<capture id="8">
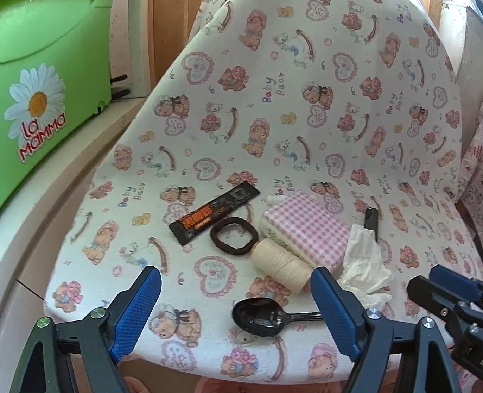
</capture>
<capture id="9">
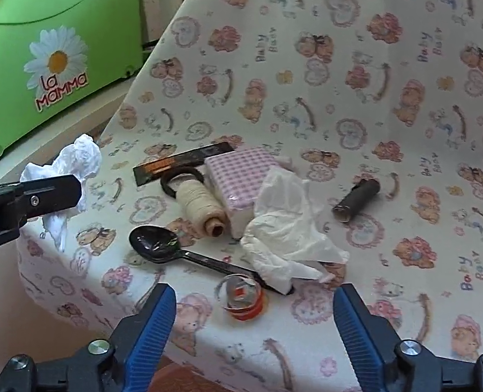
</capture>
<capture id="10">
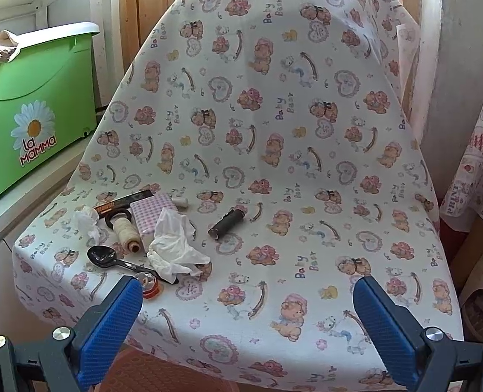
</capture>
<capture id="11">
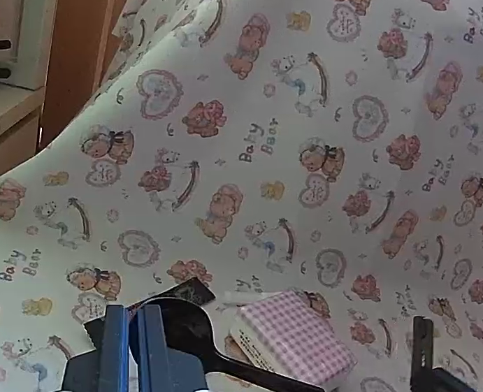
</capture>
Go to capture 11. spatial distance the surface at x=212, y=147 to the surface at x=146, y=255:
9.6 cm.
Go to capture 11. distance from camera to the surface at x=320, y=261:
36.7 cm.
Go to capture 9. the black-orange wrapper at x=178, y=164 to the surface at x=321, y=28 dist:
19.0 cm.
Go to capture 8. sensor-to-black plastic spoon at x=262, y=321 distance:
12.3 cm.
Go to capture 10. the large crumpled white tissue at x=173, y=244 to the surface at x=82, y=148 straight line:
40.3 cm.
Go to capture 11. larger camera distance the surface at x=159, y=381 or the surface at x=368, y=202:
The surface at x=368, y=202.
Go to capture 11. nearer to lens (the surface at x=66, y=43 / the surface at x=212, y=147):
The surface at x=212, y=147.
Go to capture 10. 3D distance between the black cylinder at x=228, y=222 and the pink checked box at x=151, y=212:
9.0 cm.
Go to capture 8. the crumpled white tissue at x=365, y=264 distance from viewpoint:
14.4 cm.
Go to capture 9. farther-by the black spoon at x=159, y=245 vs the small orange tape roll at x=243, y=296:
3.6 cm.
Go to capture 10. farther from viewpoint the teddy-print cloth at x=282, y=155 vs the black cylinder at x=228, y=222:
The teddy-print cloth.
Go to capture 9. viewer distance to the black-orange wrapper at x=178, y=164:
27.4 cm.
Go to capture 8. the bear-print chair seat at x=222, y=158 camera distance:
25.7 cm.
